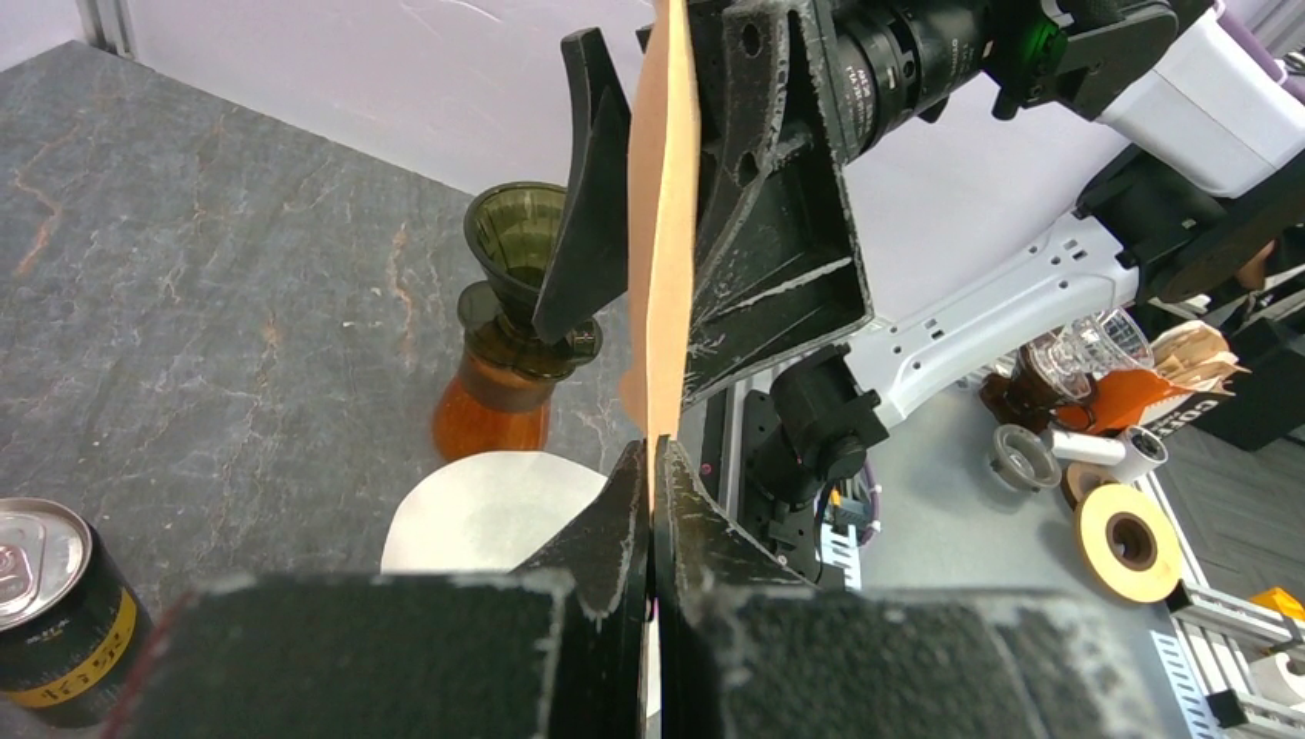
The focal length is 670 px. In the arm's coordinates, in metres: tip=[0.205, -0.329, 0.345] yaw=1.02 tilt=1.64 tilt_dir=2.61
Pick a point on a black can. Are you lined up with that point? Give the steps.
Black can: pixel (74, 619)
Where the gripper would land if lowered vertically: (655, 454)
Offset right in the picture: about -0.177 m
Offset up in the picture: about 0.020 m, ignoring height (the point only appears below the landing spot because of the viewpoint)
Picture right, in the arm's axes = (cos(yaw), sin(yaw)) = (cos(1.02), sin(1.02)) = (0.523, 0.852)
Picture up, in the arm's axes = (-sin(yaw), cos(yaw)) = (-0.852, 0.523)
Move = offset right * picture right + offset up * picture up = -0.177 * (0.523, 0.852) + 0.020 * (-0.852, 0.523) = (-0.110, -0.140) m
Target = tip + move = (0.205, -0.329) + (-0.110, -0.140) = (0.095, -0.469) m
Distance to move = sqrt((-0.110)^2 + (-0.140)^2) = 0.178 m
Lined up (within 0.02 m)? 0.178 >= 0.02, so no
